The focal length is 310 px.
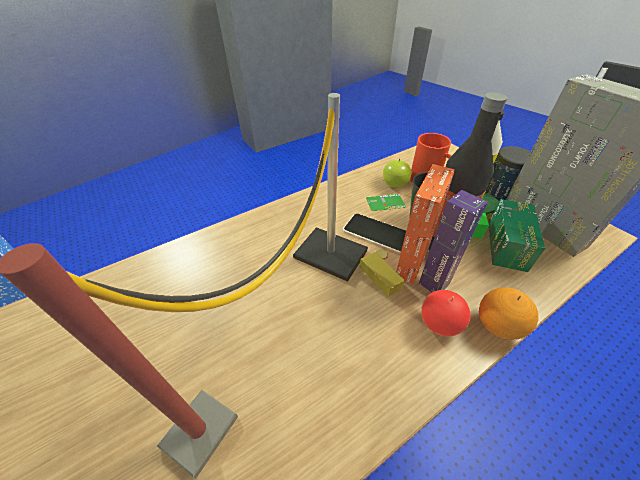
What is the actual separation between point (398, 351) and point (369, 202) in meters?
0.378

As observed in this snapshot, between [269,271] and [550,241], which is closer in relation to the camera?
[269,271]

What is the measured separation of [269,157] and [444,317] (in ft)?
8.072

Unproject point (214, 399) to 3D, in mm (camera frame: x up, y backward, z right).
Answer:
(-221, -434, -146)

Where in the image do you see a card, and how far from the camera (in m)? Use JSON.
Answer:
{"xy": [385, 202], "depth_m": 0.761}

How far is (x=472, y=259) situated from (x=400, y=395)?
1.053 feet

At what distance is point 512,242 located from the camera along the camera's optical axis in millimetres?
569

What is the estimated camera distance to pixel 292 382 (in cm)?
46.3

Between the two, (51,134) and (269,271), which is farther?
(51,134)

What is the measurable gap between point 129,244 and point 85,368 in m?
1.721

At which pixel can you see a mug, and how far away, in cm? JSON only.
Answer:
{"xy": [430, 154], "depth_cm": 73.8}

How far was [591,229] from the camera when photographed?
0.584m

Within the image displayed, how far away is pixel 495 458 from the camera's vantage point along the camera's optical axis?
1.163 m

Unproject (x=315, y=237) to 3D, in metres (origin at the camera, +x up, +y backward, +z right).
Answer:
(0.005, -0.658, -0.009)

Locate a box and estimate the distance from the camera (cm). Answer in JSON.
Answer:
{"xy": [451, 240], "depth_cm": 48.0}

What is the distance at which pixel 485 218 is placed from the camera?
65.9cm

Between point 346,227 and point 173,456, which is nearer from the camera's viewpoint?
point 173,456

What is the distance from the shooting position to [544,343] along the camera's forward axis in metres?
1.480

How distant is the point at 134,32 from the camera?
2.195m

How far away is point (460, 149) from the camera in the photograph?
512 mm

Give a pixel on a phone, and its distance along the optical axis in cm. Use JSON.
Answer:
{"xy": [375, 232], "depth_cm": 67.6}
